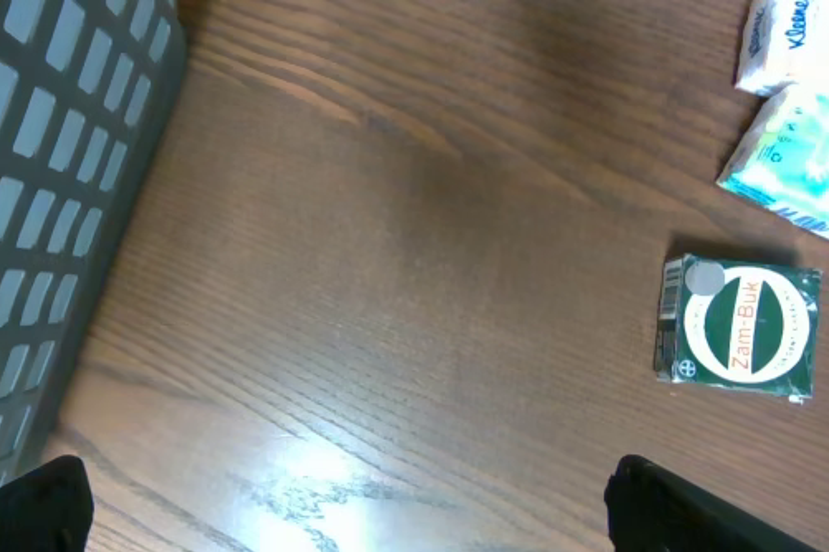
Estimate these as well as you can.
i need the depth for the teal packet at (796, 167) 25.3 cm
Do we move right or left to line up with the teal packet at (796, 167)? right
In camera terms, does the TCP go up or down to point at the teal packet at (796, 167)? up
Tell me the sideways distance I'd have to cover to line up with the green round-label Zam-Buk box at (738, 306). 19.1 cm to the right
How far forward must the end effector still travel before its fingertips draw even with the green round-label Zam-Buk box at (738, 306)? 15.9 cm
